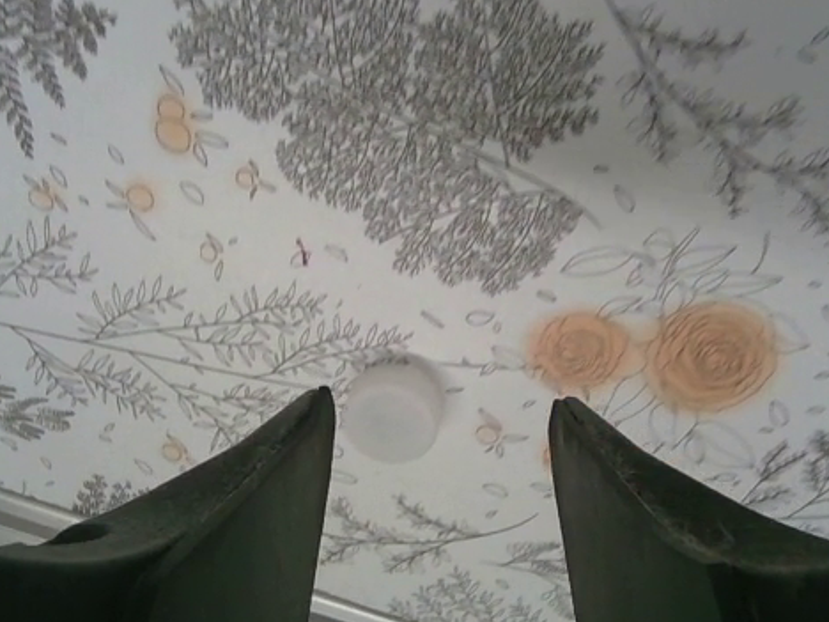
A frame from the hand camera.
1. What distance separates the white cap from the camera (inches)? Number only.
9.1
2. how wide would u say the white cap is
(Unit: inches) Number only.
1.2
